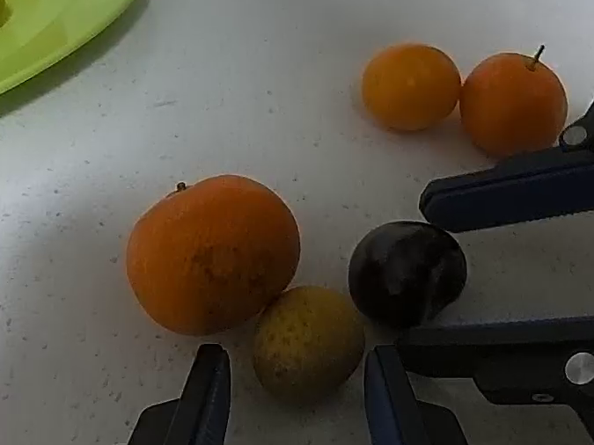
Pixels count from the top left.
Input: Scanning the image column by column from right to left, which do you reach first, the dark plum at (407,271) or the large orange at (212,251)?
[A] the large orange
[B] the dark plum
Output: [B]
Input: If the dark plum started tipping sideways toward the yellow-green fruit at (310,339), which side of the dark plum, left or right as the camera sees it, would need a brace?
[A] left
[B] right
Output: [A]
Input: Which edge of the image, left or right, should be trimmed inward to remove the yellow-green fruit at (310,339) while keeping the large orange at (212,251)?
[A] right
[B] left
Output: [A]
